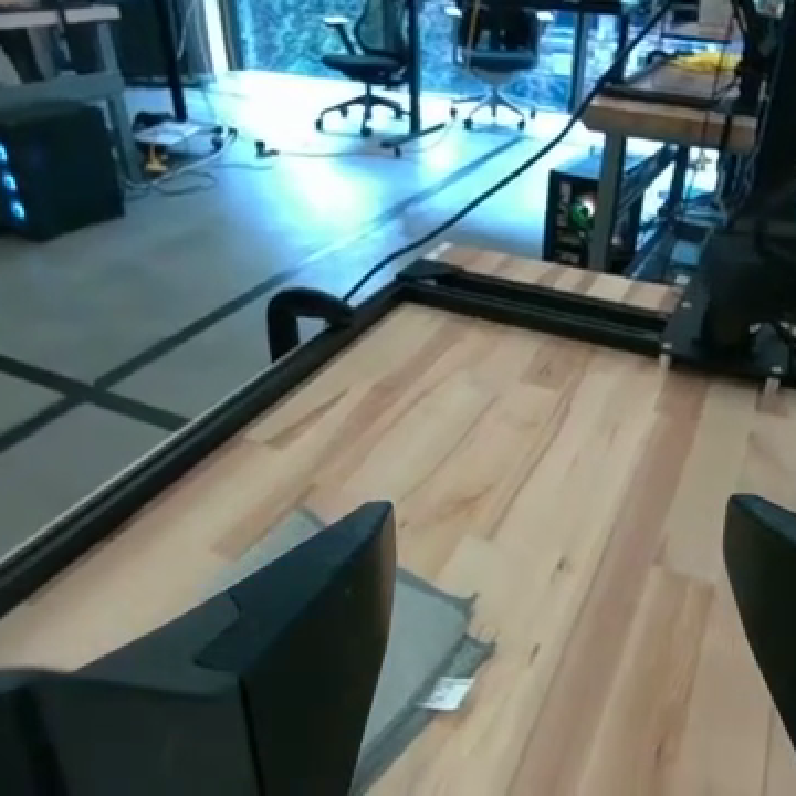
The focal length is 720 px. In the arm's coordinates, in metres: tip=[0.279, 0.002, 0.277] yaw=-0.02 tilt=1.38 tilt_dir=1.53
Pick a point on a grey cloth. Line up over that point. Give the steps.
Grey cloth: pixel (432, 653)
Spot straight below the gripper: below the picture
Gap right in the picture: about -0.019 m
Gap up in the picture: about 0.206 m
Picture right, in the arm's axes = (cos(yaw), sin(yaw)) = (cos(-0.02), sin(-0.02)) = (1.000, -0.020)
Picture up, in the arm's axes = (-sin(yaw), cos(yaw)) = (0.020, 1.000)
Move = gap right * picture right + gap up * picture up = -0.019 * (1.000, -0.020) + 0.206 * (0.020, 1.000) = (-0.015, 0.206) m
Goal = tip + move = (0.279, 0.002) + (-0.015, 0.206) = (0.264, 0.208) m
Distance to move = sqrt((-0.015)^2 + 0.206^2) = 0.207 m
Lined up already (within 0.02 m)? 0.207 >= 0.02, so no
